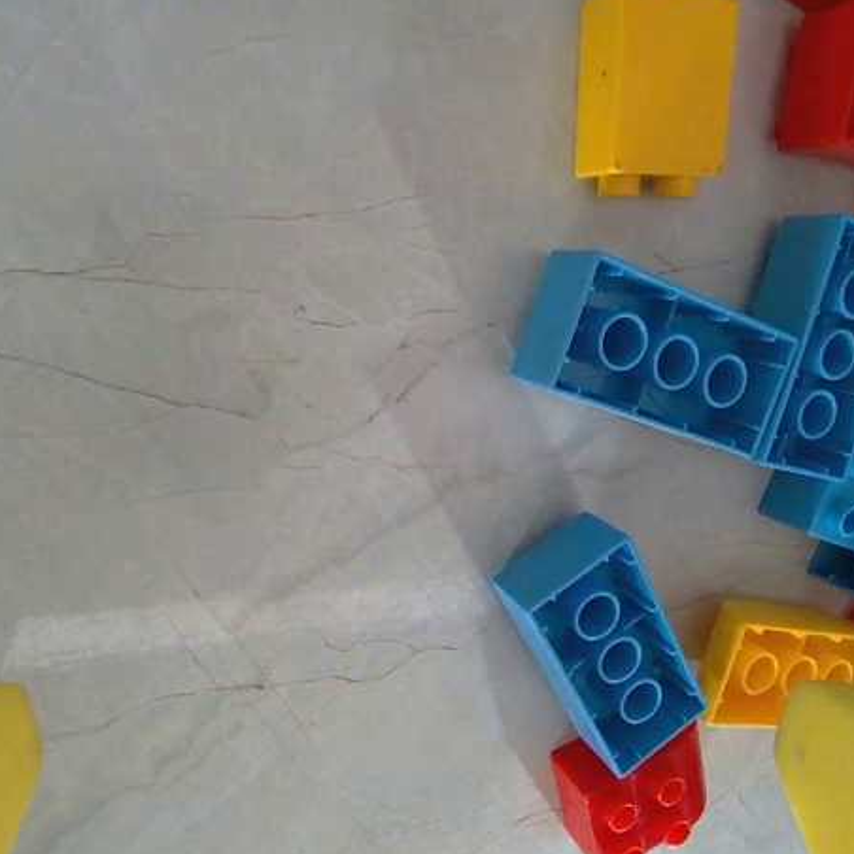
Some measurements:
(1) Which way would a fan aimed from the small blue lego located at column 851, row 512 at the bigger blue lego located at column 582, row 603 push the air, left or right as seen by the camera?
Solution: Left.
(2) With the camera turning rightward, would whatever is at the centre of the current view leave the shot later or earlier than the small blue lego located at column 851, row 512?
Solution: Earlier.
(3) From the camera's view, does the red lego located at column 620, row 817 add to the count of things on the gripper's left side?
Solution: No.
